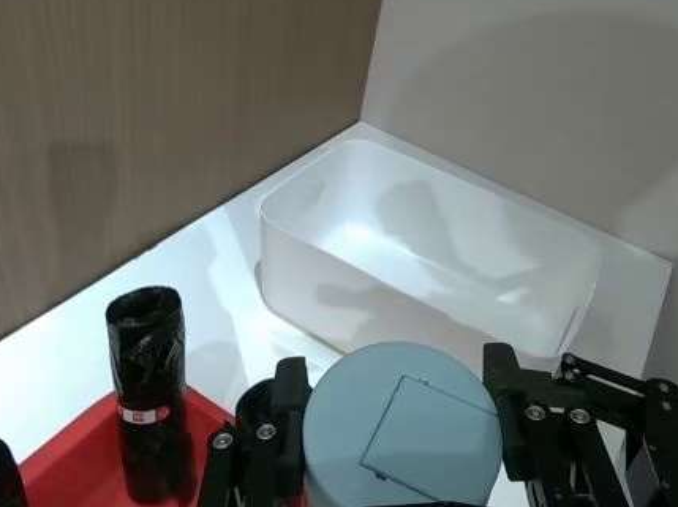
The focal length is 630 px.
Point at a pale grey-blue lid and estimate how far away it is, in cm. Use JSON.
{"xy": [400, 435], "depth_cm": 15.8}
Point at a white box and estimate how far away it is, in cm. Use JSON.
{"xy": [339, 215], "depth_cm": 72.9}
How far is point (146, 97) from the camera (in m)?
0.573
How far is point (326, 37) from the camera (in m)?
0.797
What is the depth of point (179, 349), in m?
0.401
